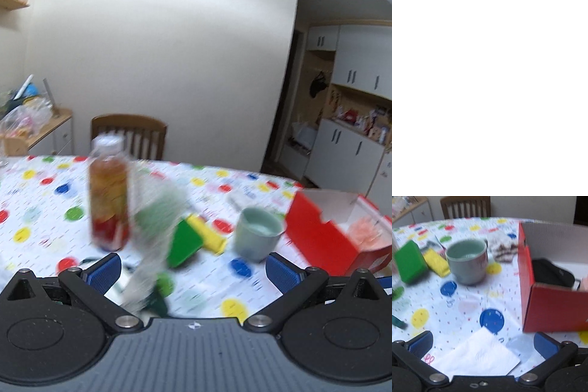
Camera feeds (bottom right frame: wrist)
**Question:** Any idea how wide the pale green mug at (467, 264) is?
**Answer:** ~8.0 centimeters.

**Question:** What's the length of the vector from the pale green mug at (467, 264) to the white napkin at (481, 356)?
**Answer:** ~16.5 centimeters.

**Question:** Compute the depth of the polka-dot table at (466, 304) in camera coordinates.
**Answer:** ~30.1 centimeters.

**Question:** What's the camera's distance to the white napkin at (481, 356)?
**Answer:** ~22.5 centimeters.

